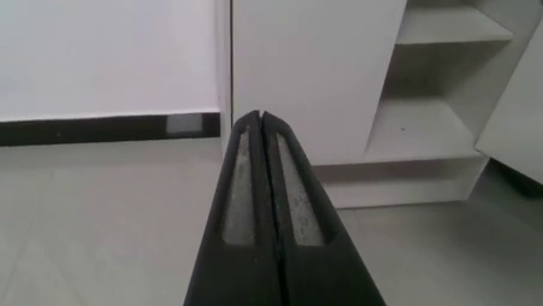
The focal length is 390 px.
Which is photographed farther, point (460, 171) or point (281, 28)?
point (460, 171)

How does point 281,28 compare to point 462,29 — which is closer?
point 281,28

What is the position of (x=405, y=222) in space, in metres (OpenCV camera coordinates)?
(0.215, 0.112, 0.673)

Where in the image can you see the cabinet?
[373, 162]

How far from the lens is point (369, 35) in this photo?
464 mm

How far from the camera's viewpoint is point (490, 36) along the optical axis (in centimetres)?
55.0

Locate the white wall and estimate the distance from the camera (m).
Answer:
(74,4), 0.565 m

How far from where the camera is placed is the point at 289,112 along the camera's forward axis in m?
0.514

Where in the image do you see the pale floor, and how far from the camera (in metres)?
[51, 246], 0.561 metres

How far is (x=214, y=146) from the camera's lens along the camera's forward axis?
2.416ft

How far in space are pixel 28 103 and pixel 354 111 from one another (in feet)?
1.805

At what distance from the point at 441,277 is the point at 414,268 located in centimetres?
3.7

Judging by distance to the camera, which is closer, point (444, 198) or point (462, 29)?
point (462, 29)

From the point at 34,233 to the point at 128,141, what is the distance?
23.2 cm

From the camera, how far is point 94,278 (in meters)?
0.536

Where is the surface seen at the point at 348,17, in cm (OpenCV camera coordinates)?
(8.4, -15.1, 44.4)

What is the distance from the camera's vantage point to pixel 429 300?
579 millimetres

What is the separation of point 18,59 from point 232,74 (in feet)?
1.311

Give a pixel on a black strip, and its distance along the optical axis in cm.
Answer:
(25,131), 67.0 cm

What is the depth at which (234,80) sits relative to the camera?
1.525 feet

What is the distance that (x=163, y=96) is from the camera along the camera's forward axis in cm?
69.0
